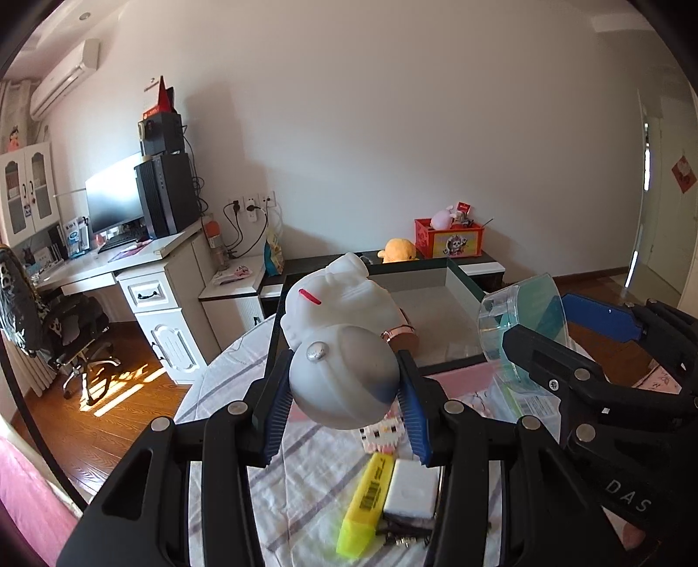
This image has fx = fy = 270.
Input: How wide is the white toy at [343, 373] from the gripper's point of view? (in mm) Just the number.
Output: 39
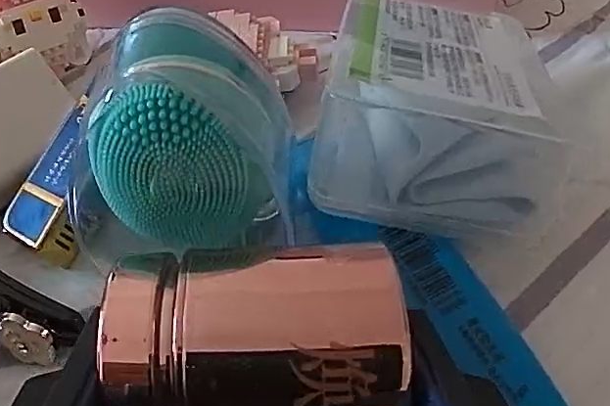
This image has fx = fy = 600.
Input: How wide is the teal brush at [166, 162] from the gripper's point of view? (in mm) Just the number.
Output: 40
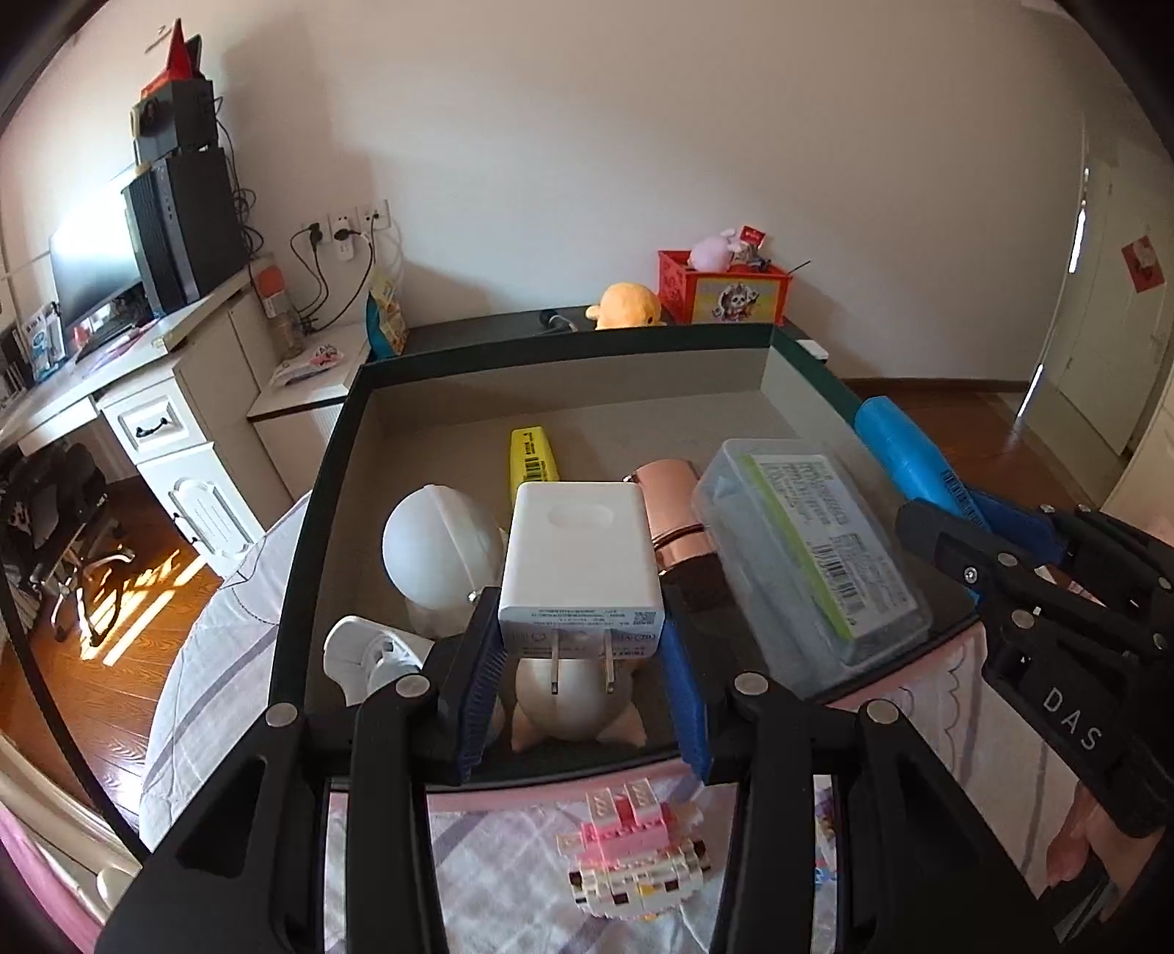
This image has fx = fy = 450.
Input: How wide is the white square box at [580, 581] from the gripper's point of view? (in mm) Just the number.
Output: 37
